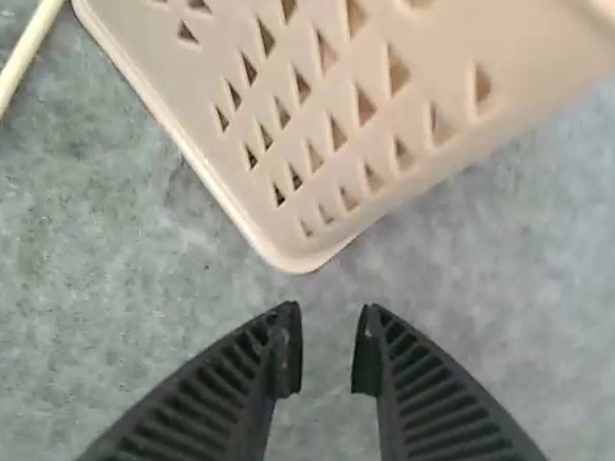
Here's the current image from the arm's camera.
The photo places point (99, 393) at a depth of 19.0 cm.
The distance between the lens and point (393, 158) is 14.8 cm.
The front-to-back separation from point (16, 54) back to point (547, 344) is 5.4 cm.
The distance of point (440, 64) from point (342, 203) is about 6.6 cm.
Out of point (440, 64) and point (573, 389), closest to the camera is point (440, 64).
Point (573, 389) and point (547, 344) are 2.4 cm apart.
